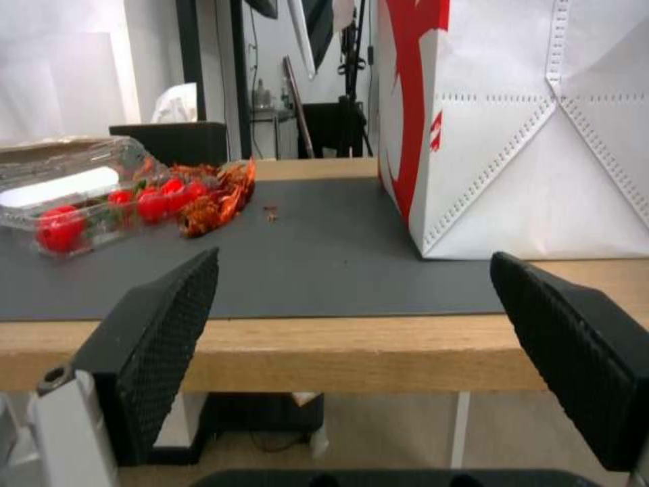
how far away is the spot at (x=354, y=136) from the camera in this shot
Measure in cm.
226.3 centimeters

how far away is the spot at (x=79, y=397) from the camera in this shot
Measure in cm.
6.5 centimeters

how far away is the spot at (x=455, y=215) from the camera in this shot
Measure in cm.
24.9 centimeters

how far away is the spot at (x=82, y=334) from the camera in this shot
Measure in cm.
20.2 centimeters

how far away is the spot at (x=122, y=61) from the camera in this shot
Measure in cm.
78.2 centimeters

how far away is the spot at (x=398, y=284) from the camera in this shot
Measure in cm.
22.7 centimeters

